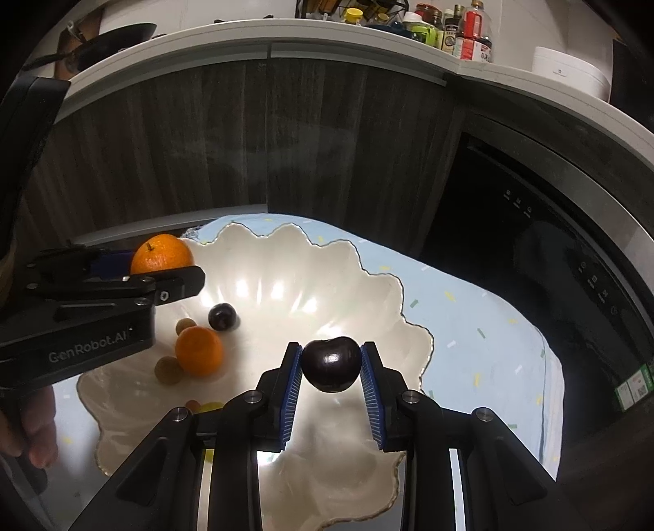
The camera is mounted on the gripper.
depth at the surface at (365, 476) (cm): 13
the surface at (522, 339) / the surface at (408, 86) distance (cm): 48
depth of the surface at (209, 98) (cm): 32
